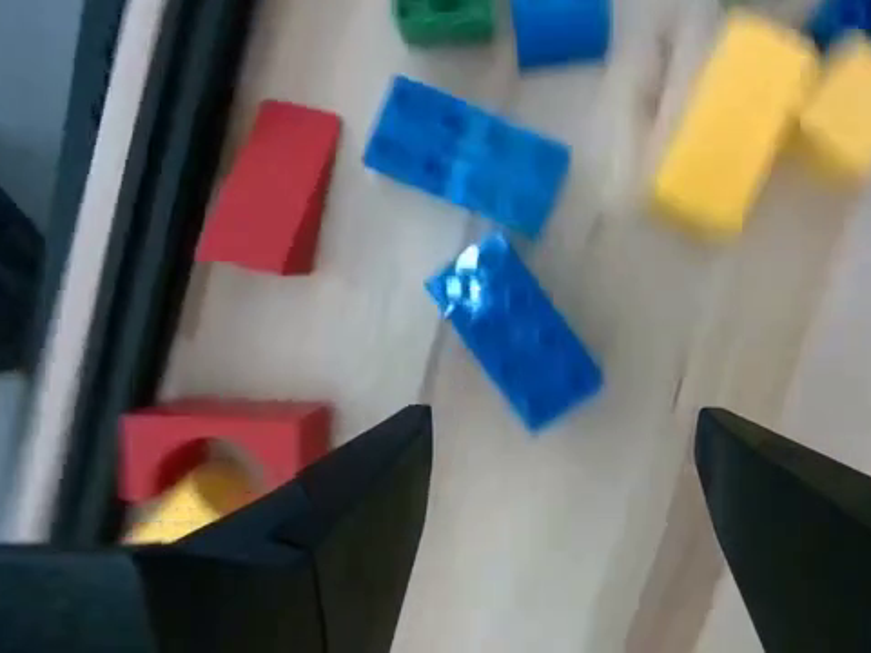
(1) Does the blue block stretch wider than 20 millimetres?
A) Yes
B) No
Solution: A
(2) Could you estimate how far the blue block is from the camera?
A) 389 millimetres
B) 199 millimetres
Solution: B
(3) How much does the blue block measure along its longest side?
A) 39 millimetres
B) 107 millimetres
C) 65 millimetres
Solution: C
